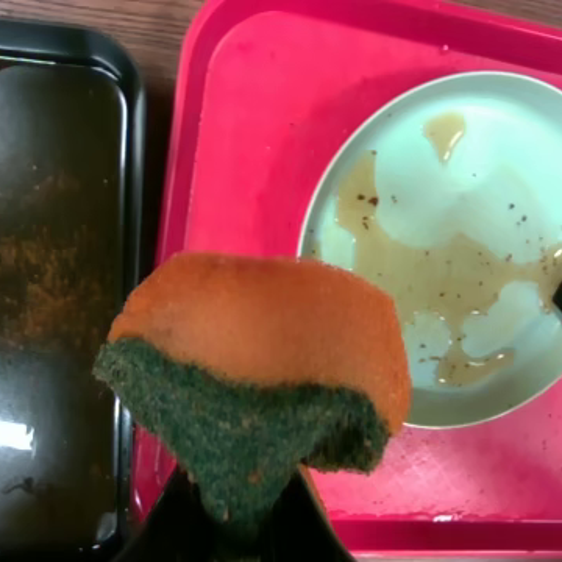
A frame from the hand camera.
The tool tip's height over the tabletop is 16.5 centimeters.
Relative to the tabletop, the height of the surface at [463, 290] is 0.0 centimeters.
